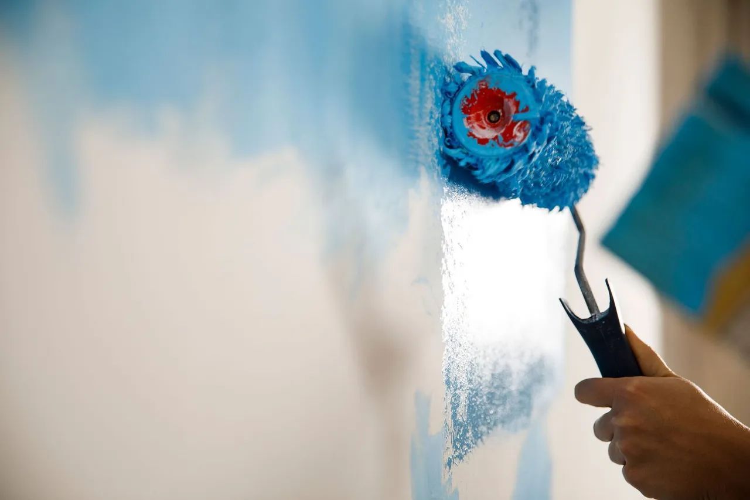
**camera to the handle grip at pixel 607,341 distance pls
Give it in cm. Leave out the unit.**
57.3

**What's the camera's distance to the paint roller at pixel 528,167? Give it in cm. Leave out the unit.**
59.6

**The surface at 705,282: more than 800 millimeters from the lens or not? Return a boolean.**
false

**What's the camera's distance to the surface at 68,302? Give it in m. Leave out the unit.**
0.421

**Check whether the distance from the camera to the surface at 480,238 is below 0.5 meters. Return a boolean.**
false

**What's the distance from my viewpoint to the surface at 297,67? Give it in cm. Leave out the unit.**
50.7

